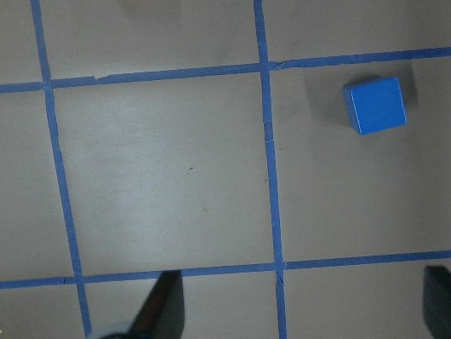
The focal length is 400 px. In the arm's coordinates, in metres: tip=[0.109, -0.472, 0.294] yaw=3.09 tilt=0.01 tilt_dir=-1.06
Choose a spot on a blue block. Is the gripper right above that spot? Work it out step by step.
Blue block: at (374, 104)
Spot straight below the gripper: (284, 159)
Gap right in the picture: about 0.090 m
Gap up in the picture: about 0.063 m
Picture right, in the arm's axes = (cos(yaw), sin(yaw)) = (cos(3.09), sin(3.09)) = (-0.999, 0.052)
Picture up, in the arm's axes = (-sin(yaw), cos(yaw)) = (-0.052, -0.999)
Move = gap right * picture right + gap up * picture up = 0.090 * (-0.999, 0.052) + 0.063 * (-0.052, -0.999) = (-0.093, -0.058) m
Goal = tip + move = (0.109, -0.472) + (-0.093, -0.058) = (0.016, -0.530) m
Distance to move = sqrt((-0.093)^2 + (-0.058)^2) = 0.110 m
Lined up (within 0.02 m)? 0.110 >= 0.02, so no
